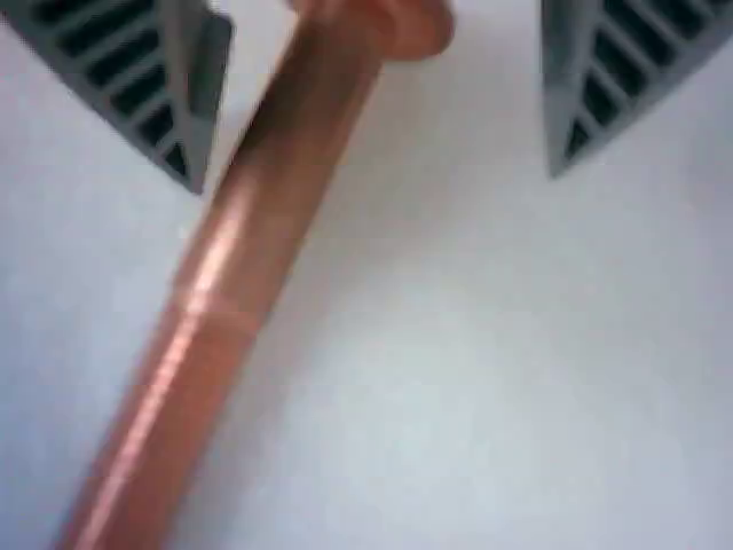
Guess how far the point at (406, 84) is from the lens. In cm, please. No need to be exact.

14 centimetres

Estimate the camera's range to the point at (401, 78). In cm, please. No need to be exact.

14 centimetres

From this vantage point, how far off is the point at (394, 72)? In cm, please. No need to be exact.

14 centimetres

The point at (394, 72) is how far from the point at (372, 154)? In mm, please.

22 millimetres

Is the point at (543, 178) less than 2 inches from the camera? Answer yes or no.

No

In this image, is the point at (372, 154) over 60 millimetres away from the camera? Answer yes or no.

Yes

